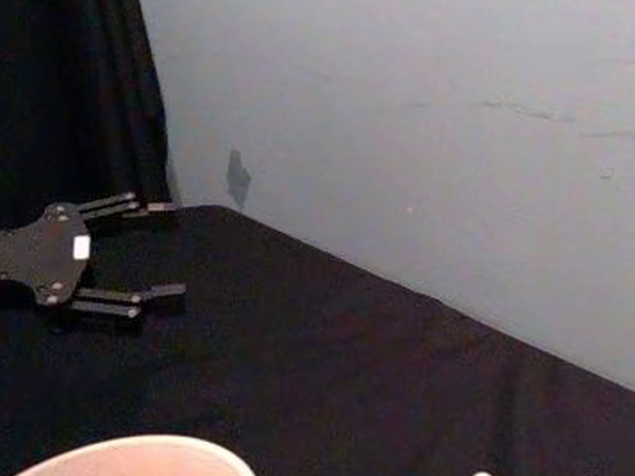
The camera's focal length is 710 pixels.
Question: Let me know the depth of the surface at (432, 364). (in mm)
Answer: 514 mm.

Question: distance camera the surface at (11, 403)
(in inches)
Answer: 21.3 in.

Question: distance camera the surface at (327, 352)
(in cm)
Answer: 55.6 cm.

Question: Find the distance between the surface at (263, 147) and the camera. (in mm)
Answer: 827 mm.

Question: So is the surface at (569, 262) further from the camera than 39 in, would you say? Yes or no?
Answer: No.

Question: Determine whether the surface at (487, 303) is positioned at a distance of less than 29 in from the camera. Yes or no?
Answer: Yes.

